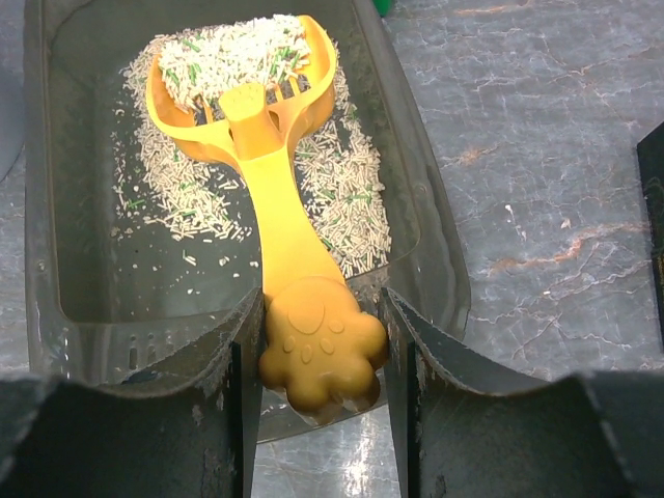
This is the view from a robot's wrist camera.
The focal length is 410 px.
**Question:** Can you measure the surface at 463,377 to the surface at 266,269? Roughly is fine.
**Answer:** Approximately 8 centimeters.

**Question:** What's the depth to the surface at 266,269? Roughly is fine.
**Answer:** Approximately 14 centimeters.

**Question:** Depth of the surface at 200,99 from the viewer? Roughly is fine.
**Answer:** Roughly 24 centimeters from the viewpoint.

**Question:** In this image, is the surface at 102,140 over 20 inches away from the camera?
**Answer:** nope

